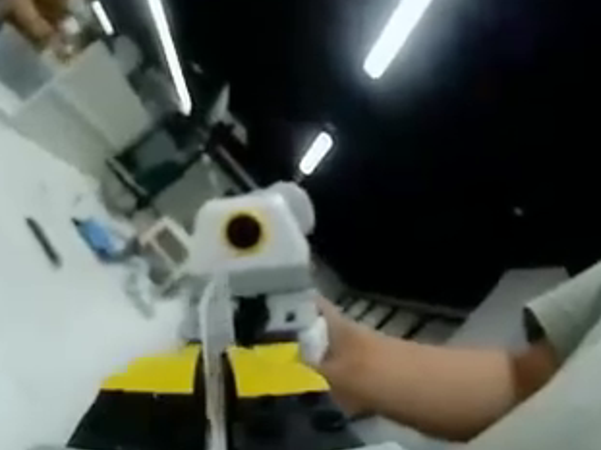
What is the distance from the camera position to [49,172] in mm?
1041

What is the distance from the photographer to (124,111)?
1.44 metres

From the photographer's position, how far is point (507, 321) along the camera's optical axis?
7.980ft

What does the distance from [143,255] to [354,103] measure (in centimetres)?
308.8

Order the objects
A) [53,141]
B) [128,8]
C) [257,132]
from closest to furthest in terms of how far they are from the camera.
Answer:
1. [53,141]
2. [128,8]
3. [257,132]

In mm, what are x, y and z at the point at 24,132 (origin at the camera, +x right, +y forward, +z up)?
(-803, 987, 261)

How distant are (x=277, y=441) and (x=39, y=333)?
524 mm

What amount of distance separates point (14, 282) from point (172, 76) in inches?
201.16

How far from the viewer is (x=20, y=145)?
35.52 inches

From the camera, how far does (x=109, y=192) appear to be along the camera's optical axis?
180.8cm

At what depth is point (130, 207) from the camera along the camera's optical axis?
1905 millimetres

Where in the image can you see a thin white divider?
(209,439)

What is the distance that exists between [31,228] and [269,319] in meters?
0.63

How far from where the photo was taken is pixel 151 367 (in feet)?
0.30

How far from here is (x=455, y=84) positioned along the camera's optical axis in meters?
2.88

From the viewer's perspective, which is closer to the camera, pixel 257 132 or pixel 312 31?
pixel 312 31

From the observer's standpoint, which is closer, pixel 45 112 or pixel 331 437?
pixel 331 437

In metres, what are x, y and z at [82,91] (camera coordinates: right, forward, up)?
(-0.672, 1.102, 0.412)
